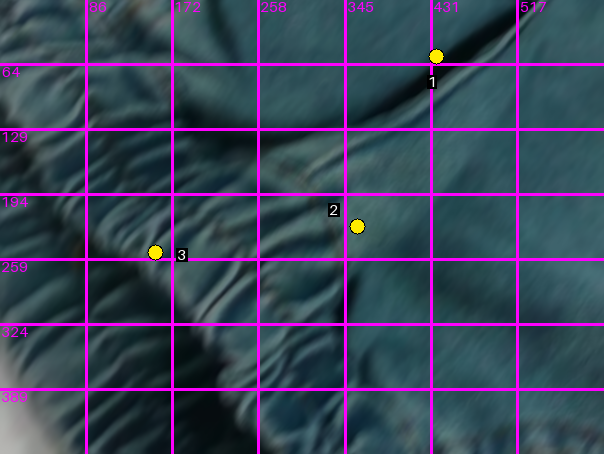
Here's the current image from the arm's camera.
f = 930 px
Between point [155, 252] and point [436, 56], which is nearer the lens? point [155, 252]
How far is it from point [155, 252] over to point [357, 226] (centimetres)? about 5 cm
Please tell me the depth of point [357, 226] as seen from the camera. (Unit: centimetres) about 22 cm
